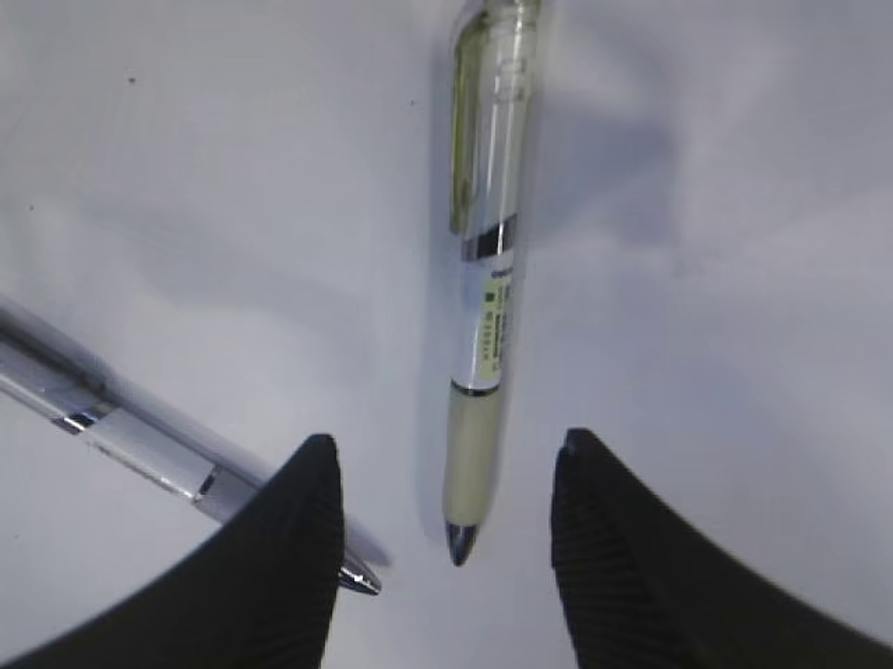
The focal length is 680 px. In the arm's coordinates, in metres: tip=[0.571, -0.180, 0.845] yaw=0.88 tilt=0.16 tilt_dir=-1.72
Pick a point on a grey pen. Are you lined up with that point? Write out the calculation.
Grey pen: at (42, 383)
Spot straight below the gripper: (463, 335)
Offset right in the image: about -0.107 m
Offset up in the image: about -0.022 m
Image right, in the arm's axes = (cos(yaw), sin(yaw)) = (cos(0.88), sin(0.88)) = (0.637, 0.771)
Image up, in the arm's axes = (-sin(yaw), cos(yaw)) = (-0.771, 0.637)
Move = offset right * image right + offset up * image up = -0.107 * (0.637, 0.771) + (-0.022) * (-0.771, 0.637) = (-0.051, -0.097) m
New position = tip + move = (0.571, -0.180) + (-0.051, -0.097) = (0.520, -0.277) m
Length of the move = sqrt((-0.051)^2 + (-0.097)^2) = 0.110 m
Lined up (within 0.02 m)? 0.110 >= 0.02, so no
